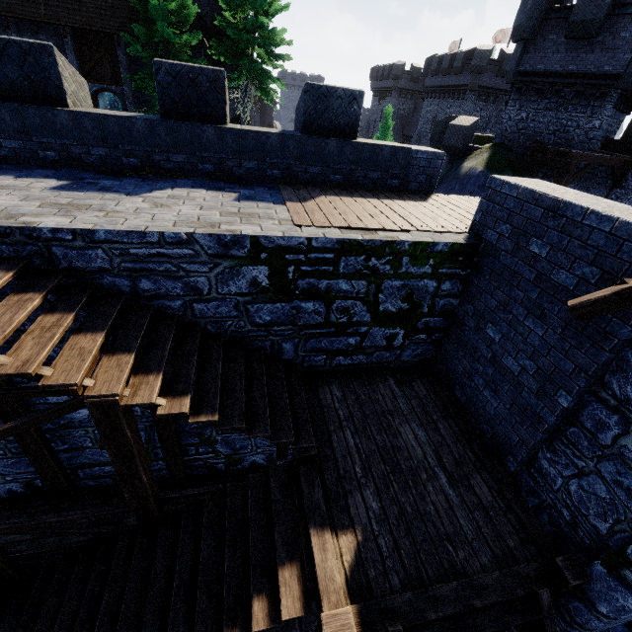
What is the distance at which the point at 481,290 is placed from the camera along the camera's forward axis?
550cm

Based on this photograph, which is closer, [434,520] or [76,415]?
[434,520]

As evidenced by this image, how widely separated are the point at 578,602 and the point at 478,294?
426 centimetres

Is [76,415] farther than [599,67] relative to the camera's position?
No

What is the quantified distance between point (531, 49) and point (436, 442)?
21893 millimetres

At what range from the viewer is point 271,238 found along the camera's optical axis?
4.63 meters

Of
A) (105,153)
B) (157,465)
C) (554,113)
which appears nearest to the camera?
(105,153)

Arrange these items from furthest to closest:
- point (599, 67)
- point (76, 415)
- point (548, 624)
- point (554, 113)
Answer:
point (554, 113) → point (599, 67) → point (76, 415) → point (548, 624)

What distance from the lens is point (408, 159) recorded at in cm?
779

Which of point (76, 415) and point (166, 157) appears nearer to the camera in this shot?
point (76, 415)

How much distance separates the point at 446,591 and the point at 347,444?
6.90 ft

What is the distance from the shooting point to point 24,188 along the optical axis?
17.1ft

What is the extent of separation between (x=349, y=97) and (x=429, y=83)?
4147cm

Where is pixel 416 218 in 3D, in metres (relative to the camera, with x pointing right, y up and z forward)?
(1.96, 1.90, 6.17)

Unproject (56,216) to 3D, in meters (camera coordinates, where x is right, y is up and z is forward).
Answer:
(-3.58, 1.37, 4.36)

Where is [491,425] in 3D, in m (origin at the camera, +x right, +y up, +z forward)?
(2.96, -1.85, 5.34)

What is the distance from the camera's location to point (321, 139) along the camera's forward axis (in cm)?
716

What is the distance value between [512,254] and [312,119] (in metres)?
5.19

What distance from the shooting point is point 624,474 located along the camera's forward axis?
3572mm

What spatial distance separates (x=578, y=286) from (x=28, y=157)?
9.74 meters

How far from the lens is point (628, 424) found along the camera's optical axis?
3.53 metres

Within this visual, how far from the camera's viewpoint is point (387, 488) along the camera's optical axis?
4.61m

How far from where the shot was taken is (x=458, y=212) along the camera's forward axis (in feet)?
22.8
